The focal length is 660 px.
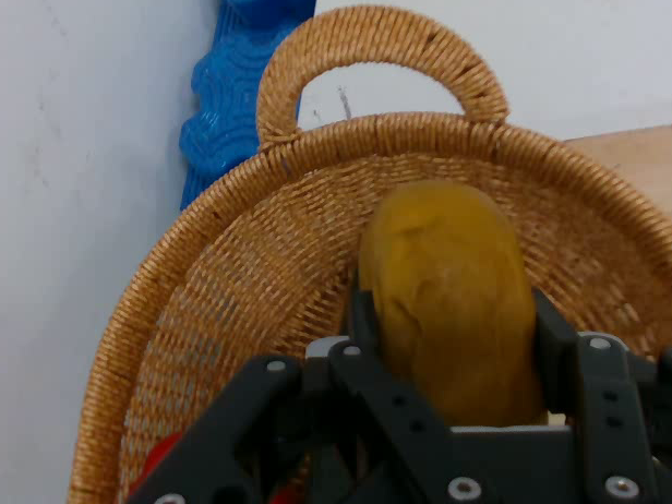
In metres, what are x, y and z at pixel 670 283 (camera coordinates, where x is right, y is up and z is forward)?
(0.118, -0.011, 0.235)

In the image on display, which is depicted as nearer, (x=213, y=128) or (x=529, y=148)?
(x=529, y=148)

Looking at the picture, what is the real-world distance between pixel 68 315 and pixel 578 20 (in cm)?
35.0

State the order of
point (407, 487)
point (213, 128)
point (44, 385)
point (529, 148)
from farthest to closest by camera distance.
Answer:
1. point (213, 128)
2. point (44, 385)
3. point (529, 148)
4. point (407, 487)

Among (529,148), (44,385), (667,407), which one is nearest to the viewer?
(667,407)

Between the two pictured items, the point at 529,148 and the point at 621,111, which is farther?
the point at 621,111

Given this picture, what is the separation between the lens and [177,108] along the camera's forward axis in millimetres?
525

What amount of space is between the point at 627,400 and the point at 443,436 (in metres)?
0.035

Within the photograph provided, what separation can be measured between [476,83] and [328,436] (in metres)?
0.157

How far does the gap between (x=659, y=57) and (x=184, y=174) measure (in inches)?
13.84

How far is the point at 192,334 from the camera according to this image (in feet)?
1.063

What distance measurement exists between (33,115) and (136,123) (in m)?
0.084

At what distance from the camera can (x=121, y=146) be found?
0.472 m

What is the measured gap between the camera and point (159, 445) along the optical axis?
0.282 meters

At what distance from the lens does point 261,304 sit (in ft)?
1.109

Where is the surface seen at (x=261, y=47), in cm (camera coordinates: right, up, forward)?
(-5.8, 15.9, 51.4)

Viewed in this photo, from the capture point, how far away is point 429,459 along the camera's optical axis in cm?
10.0

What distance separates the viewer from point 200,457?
111 mm

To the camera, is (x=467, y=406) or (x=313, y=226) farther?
(x=313, y=226)

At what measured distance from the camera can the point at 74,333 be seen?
1.423ft

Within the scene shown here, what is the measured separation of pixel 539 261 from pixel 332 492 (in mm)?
137

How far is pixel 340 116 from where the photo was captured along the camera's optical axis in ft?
1.284

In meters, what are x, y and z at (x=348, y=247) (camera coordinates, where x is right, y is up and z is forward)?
(0.006, 0.003, 0.337)
